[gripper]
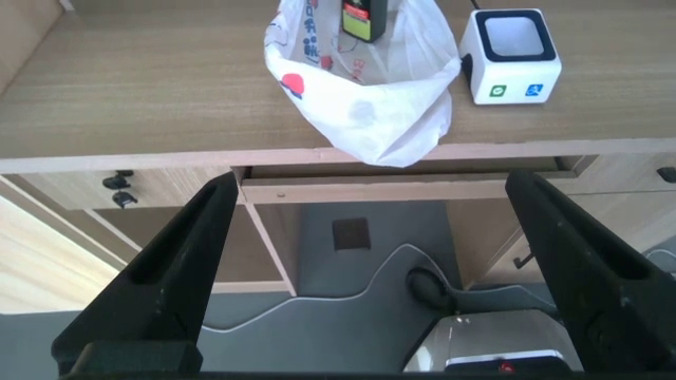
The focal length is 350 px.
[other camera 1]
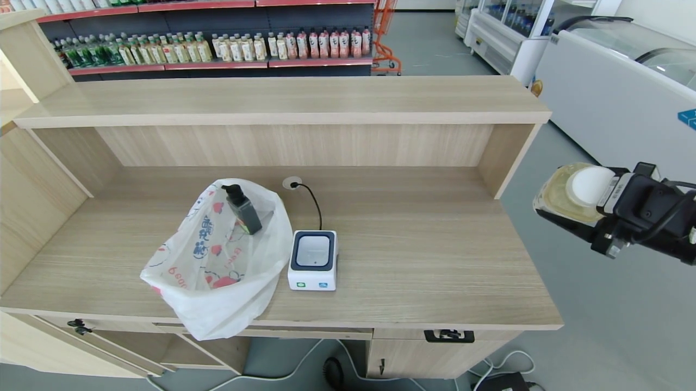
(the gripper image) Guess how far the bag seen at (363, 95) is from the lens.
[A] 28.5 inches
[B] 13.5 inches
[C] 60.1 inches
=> B
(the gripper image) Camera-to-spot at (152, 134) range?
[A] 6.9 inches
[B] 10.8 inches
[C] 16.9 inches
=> C
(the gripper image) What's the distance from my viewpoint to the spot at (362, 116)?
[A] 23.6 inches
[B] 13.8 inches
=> B
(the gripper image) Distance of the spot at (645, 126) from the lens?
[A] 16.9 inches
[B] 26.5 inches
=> A
